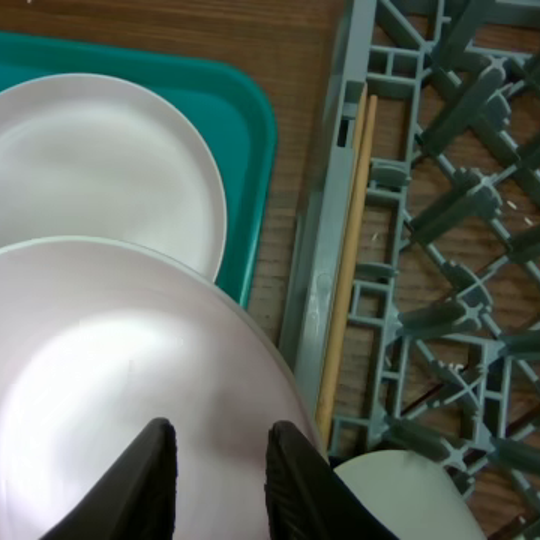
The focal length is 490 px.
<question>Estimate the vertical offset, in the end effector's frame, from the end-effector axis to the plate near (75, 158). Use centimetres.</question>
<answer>Up by 0.8 centimetres</answer>
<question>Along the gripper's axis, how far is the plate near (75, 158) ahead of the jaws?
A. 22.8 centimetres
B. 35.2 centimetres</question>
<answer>A. 22.8 centimetres</answer>
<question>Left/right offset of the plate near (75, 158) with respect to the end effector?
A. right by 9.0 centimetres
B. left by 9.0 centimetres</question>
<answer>B. left by 9.0 centimetres</answer>
